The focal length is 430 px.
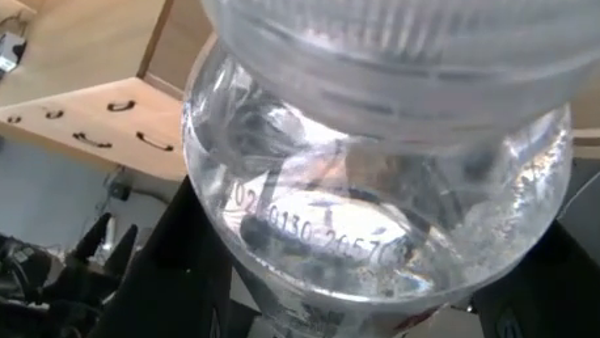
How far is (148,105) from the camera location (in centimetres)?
96.7

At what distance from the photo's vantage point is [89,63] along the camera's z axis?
100.2 cm

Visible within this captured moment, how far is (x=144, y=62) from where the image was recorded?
32.58 inches

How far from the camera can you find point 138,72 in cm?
81.8

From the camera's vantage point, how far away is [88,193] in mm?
2931

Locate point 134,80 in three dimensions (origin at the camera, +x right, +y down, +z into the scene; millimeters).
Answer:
(-324, -173, 824)

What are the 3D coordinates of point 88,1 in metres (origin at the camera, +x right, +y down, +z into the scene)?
(-0.591, -0.467, 1.168)

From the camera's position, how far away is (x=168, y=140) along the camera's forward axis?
49.73 inches

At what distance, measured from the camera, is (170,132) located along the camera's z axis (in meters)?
1.168

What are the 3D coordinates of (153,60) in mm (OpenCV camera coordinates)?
(-291, -216, 839)

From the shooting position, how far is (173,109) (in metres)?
0.950

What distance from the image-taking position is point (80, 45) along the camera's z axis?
1.096 m
